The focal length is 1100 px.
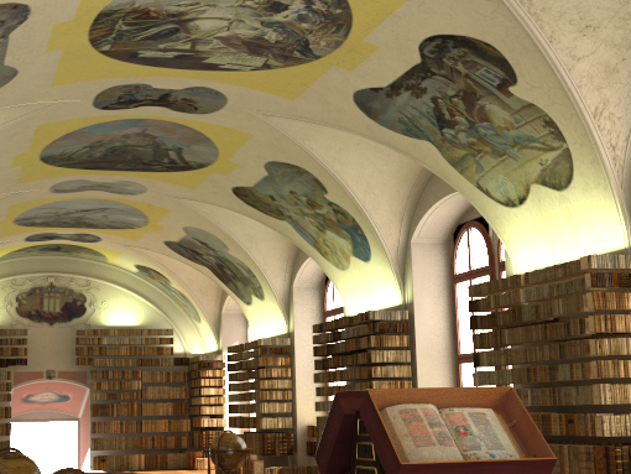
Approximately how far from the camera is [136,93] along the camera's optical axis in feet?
63.5

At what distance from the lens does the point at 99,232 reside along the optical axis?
33.4 m

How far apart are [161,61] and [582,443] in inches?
343

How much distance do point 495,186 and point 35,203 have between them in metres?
14.4

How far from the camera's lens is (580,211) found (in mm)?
16618

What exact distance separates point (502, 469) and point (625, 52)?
826cm

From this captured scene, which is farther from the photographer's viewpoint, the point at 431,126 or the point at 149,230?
the point at 149,230

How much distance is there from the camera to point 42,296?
37.7 m

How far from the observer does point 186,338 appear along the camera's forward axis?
39182 millimetres

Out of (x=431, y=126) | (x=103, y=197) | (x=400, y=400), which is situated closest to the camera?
(x=400, y=400)

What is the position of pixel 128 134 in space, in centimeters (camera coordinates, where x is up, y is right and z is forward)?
(210, -383, 2218)

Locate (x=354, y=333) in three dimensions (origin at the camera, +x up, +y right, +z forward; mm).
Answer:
(-2051, 814, 23475)

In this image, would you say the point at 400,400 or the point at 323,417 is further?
the point at 323,417

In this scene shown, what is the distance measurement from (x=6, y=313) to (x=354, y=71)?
76.9 feet

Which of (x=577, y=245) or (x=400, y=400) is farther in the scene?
(x=577, y=245)

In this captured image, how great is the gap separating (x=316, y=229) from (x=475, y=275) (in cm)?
443

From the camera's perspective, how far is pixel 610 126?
15.5m

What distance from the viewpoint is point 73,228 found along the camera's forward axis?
1297 inches

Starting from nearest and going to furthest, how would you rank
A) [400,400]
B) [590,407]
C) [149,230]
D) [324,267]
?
[400,400] → [590,407] → [324,267] → [149,230]

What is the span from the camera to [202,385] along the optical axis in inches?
1452

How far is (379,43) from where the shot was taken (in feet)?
53.2

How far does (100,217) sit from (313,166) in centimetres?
1099

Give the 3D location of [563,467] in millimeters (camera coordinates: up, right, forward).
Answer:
(-3217, 3451, 15681)
